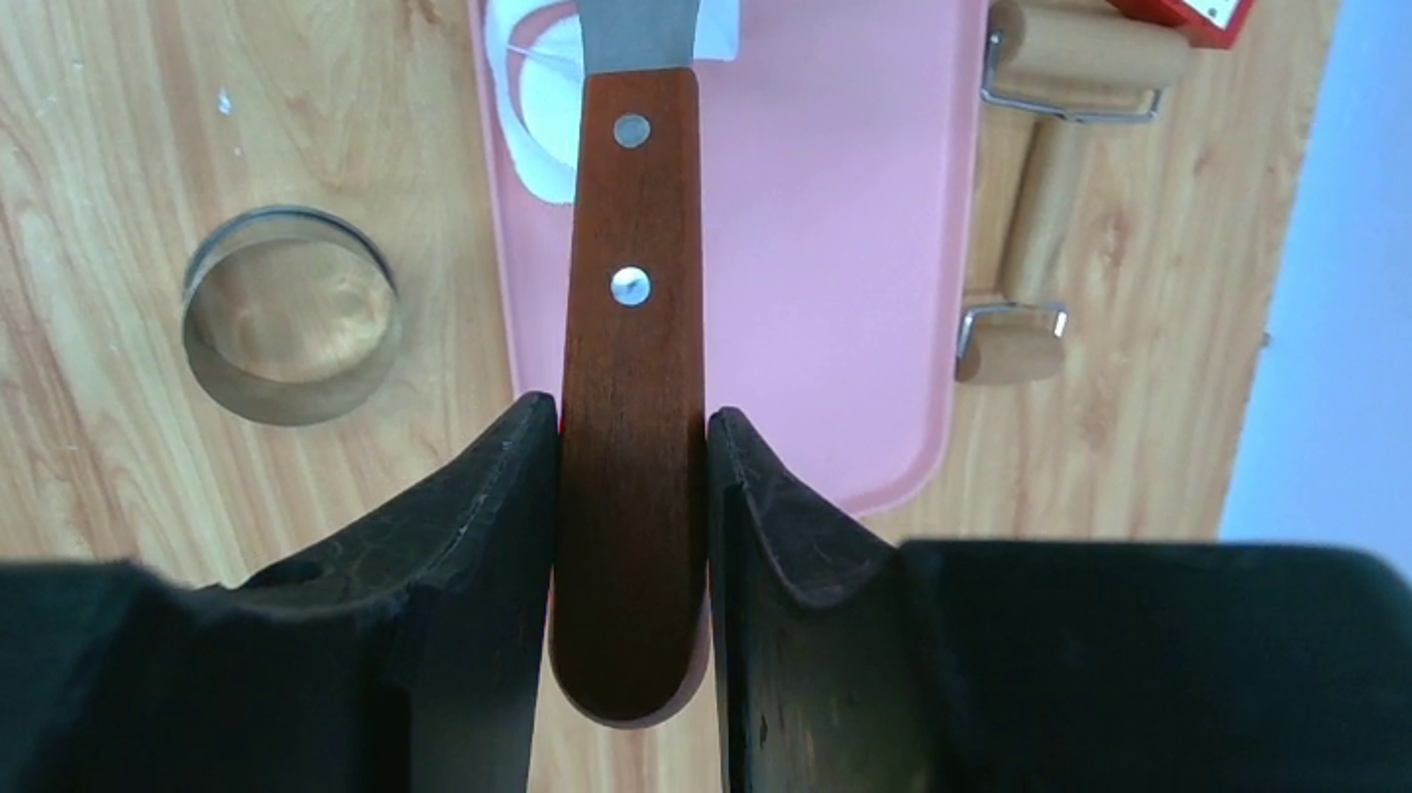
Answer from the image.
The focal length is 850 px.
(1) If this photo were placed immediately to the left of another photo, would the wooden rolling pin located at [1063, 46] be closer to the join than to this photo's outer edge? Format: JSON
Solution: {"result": "yes"}
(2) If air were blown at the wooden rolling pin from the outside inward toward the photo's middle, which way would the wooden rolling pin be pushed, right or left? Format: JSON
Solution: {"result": "left"}
